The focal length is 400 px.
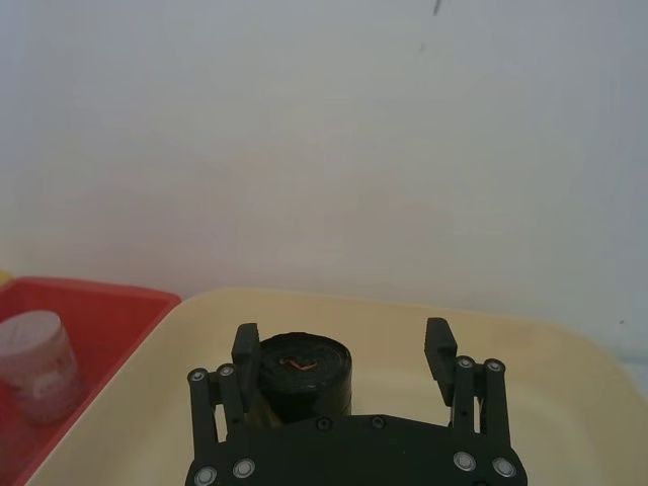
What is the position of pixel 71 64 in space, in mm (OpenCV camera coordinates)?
(-224, -161, 354)

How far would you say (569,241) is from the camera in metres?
0.356

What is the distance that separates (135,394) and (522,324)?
302mm

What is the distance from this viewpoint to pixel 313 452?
106 millimetres

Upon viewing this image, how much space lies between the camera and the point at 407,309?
0.341 meters

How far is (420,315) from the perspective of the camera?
1.116ft

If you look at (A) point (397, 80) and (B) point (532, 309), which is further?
(B) point (532, 309)

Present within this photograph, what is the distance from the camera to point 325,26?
308mm

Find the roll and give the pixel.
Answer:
(302,373)

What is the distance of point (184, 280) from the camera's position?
1.482ft

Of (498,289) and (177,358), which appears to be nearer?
(177,358)

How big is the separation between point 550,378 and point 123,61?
1.473 feet

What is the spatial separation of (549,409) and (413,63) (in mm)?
294

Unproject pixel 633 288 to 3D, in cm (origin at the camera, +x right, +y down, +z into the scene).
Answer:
(29.1, 4.2, 36.9)

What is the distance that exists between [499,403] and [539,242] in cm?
27.2

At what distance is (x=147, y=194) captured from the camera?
0.402 meters

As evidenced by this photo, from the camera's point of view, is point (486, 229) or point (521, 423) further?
point (486, 229)

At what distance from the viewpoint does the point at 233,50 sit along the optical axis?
12.87 inches
